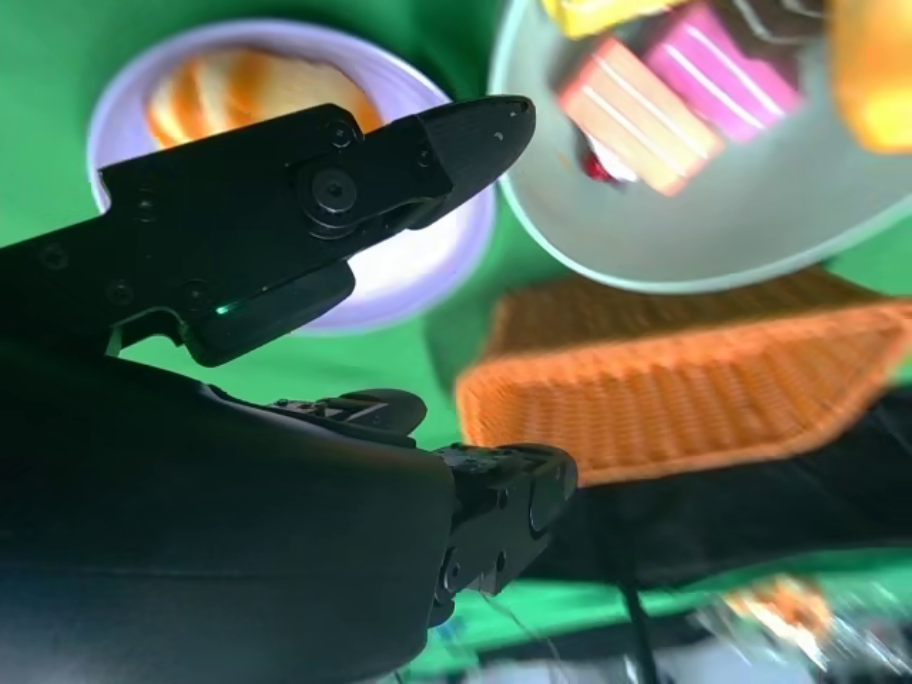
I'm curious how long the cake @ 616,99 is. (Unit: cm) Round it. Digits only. 7
